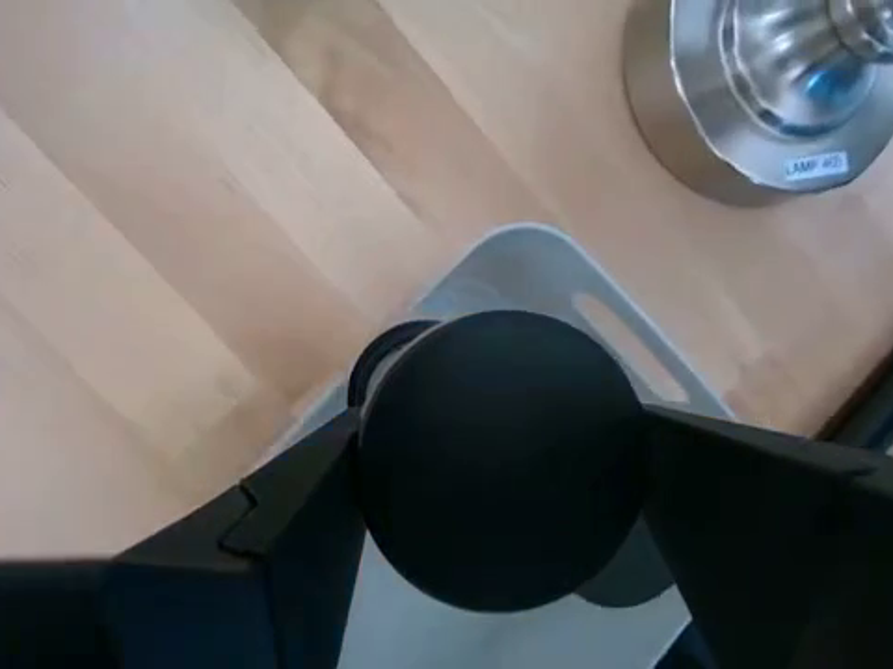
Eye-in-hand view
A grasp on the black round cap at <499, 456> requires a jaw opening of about 44 mm.
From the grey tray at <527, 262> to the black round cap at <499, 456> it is 122 mm.
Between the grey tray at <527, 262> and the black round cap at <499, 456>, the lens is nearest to the black round cap.
